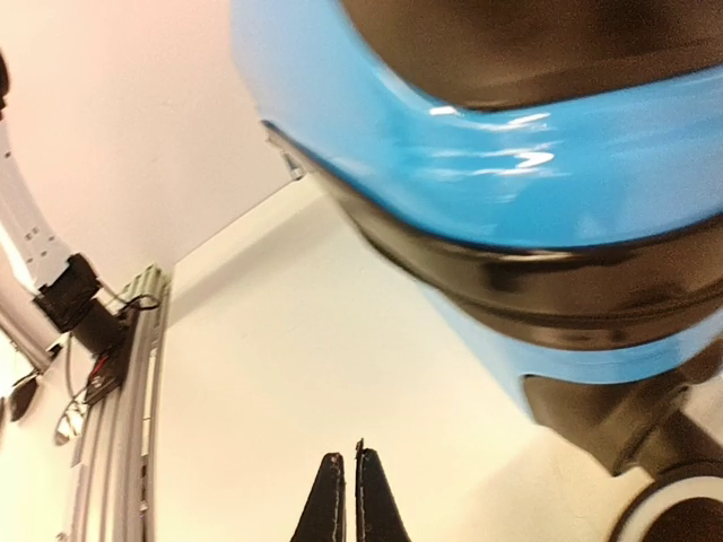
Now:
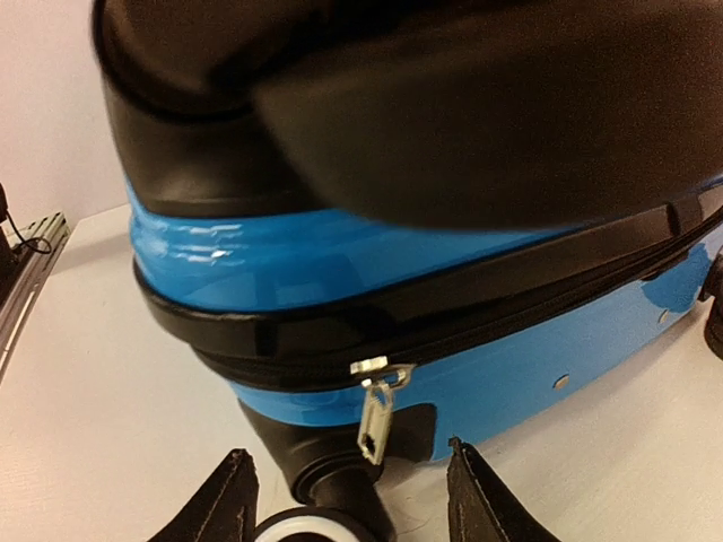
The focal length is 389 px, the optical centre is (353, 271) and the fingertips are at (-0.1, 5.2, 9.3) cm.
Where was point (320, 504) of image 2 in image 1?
[657, 468]
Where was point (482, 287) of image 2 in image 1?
out of view
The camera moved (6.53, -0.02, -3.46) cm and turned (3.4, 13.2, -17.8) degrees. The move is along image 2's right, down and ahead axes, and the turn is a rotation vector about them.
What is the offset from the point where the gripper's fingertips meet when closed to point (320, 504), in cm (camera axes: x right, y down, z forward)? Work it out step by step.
Match in image 1: (657, 468)
Lens distortion: too large to triangulate
Depth: about 13.0 cm
Right of the camera: about -1.3 cm
Down from the camera: about 8.9 cm
Offset = (right, down, depth) - fingertips = (-1.3, 8.9, 13.0) - (-0.1, 5.2, 9.3) = (-1.2, 3.7, 3.7) cm
Between the fingers? no
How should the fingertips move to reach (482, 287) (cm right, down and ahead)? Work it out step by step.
Match in image 1: out of view, so can't triangulate
Depth: about 9.9 cm
Right of the camera = (x - centre x) * depth / focal length = (482 - 353) * 9.9 / 389 = 3.3 cm
Down from the camera = (y - centre y) * depth / focal length = (287 - 271) * 9.9 / 389 = 0.4 cm
Offset = (right, down, depth) - fingertips = (3.3, 0.4, 9.9) - (-0.1, 5.2, 9.3) = (3.4, -4.8, 0.6) cm
Between the fingers? no
